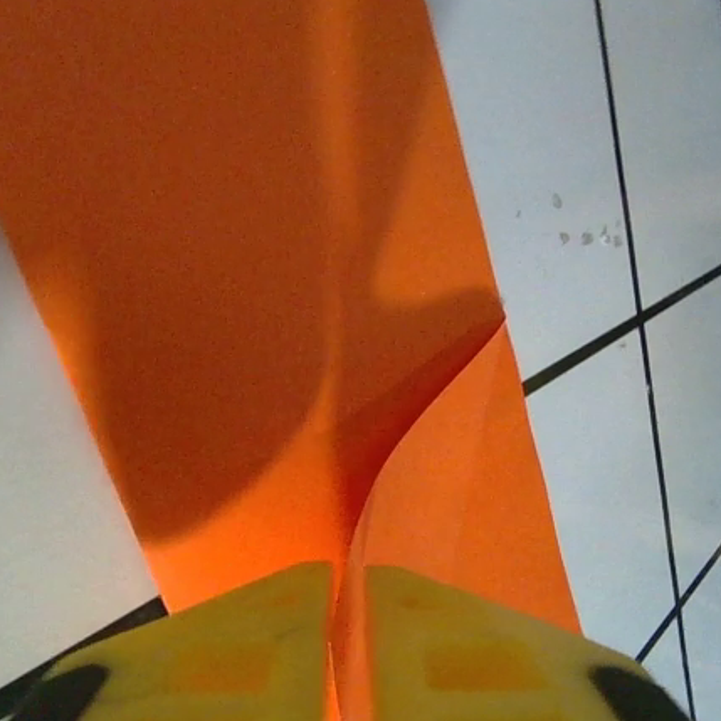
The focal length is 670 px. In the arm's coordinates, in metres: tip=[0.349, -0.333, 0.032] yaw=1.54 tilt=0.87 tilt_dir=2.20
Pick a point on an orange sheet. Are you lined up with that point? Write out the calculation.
Orange sheet: at (222, 251)
Where the gripper would land if lowered straight down: (259, 566)
Gap right in the picture ~ -0.008 m
Gap up in the picture ~ 0.051 m
Picture right, in the arm's axes = (cos(yaw), sin(yaw)) = (cos(1.54), sin(1.54)) = (0.031, 1.000)
Picture up, in the arm's axes = (-sin(yaw), cos(yaw)) = (-1.000, 0.031)
Move = gap right * picture right + gap up * picture up = -0.008 * (0.031, 1.000) + 0.051 * (-1.000, 0.031) = (-0.051, -0.006) m
Goal = tip + move = (0.349, -0.333) + (-0.051, -0.006) = (0.298, -0.339) m
Distance to move = sqrt((-0.051)**2 + (-0.006)**2) = 0.051 m
Lined up (within 0.02 m)? 0.051 >= 0.02, so no
